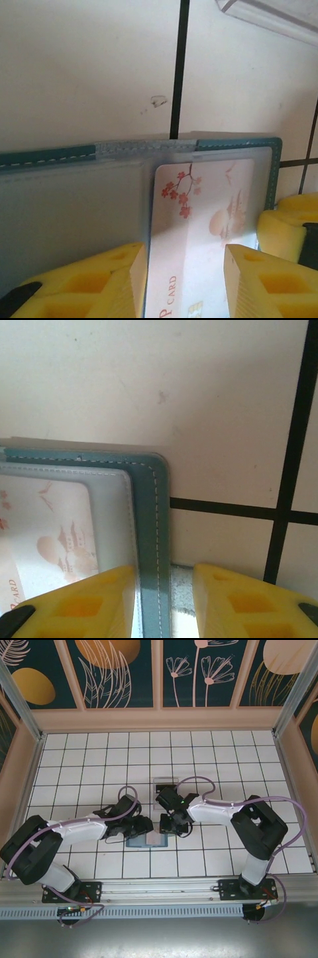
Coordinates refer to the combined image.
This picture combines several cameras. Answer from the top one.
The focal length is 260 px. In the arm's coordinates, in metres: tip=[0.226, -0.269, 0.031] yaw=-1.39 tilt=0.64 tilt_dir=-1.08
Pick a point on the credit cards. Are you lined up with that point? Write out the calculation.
Credit cards: pixel (199, 219)
Spot straight below the gripper: (158, 232)
Offset right in the picture: about 0.021 m
Offset up in the picture: about -0.001 m
Picture right, in the arm's axes = (cos(yaw), sin(yaw)) = (cos(-1.39), sin(-1.39)) = (0.180, -0.984)
Picture up, in the arm's axes = (-sin(yaw), cos(yaw)) = (0.984, 0.180)
Move = offset right * picture right + offset up * picture up = 0.021 * (0.180, -0.984) + (-0.001) * (0.984, 0.180) = (0.003, -0.021) m
New position = tip + move = (0.226, -0.269) + (0.003, -0.021) = (0.229, -0.290) m
Length of the move = sqrt(0.003^2 + (-0.021)^2) = 0.021 m
Lined up (within 0.02 m)? 0.021 >= 0.02, so no
